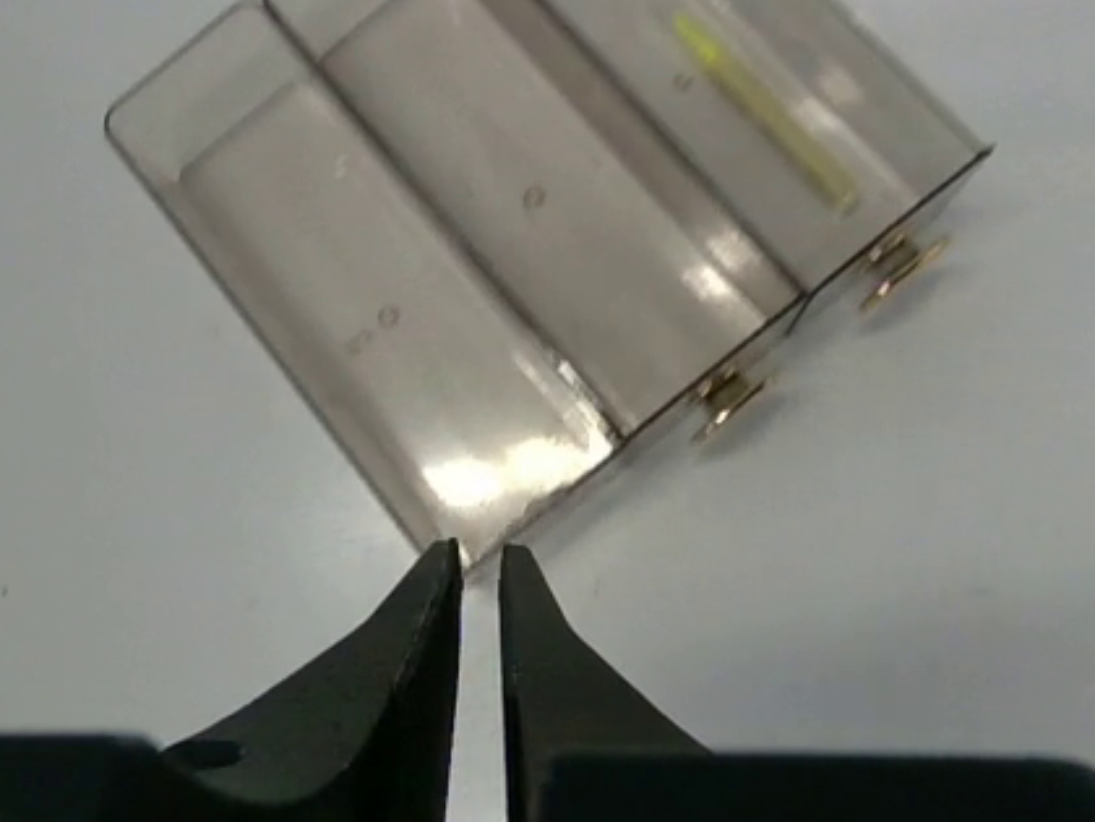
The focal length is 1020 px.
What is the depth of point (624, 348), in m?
0.412
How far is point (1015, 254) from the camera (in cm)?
39.9
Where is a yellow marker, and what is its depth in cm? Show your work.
Pixel: (739, 82)
Edges: (676, 17), (856, 205)
Apparent size = sqrt((856 - 676)^2 + (205 - 17)^2) = 260 px
True size: about 11.0 cm
Distance = focal length * true size / apparent size = 1020 * 11.0 / 260 = 43.2 cm
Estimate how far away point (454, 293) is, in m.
0.423
